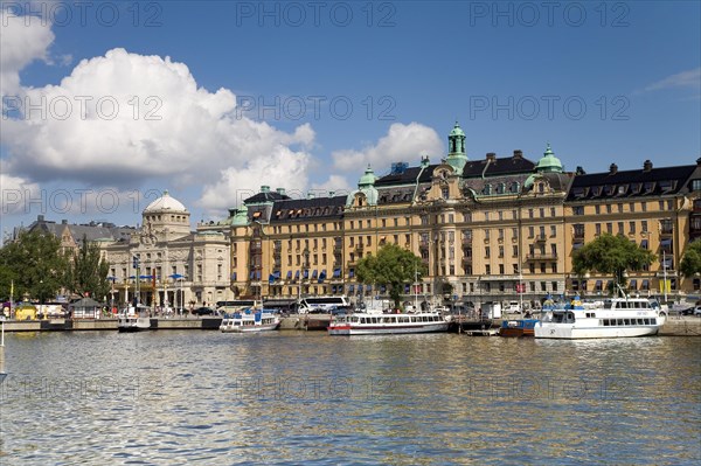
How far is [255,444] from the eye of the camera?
4850cm

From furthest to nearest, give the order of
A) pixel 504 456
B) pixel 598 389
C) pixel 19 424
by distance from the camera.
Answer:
pixel 598 389 → pixel 19 424 → pixel 504 456

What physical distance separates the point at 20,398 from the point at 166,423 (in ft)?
51.0

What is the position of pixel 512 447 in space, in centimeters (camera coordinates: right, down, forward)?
(754, 1001, 4653)

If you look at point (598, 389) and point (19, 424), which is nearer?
point (19, 424)

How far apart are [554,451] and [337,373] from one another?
3465 cm

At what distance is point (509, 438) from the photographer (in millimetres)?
48719

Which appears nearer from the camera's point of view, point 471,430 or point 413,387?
point 471,430

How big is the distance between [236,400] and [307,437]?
14712mm

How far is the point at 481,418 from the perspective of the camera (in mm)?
54438

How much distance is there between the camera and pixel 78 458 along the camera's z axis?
45.7 m

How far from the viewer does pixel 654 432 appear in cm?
5012

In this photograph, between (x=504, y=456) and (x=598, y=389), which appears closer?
(x=504, y=456)

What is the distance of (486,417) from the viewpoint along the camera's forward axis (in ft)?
180

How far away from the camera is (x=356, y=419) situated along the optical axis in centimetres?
5466

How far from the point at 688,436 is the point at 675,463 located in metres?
6.50

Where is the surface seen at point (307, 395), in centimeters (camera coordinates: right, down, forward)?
(-276, 1052, 6475)

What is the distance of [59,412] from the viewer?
58.8m

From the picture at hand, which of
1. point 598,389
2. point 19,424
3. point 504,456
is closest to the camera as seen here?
point 504,456

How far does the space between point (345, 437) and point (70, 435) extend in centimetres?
1427

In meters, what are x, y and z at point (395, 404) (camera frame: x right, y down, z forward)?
(2.70, 10.31, 59.97)

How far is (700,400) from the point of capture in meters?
60.9

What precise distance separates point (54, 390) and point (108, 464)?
27.3 meters
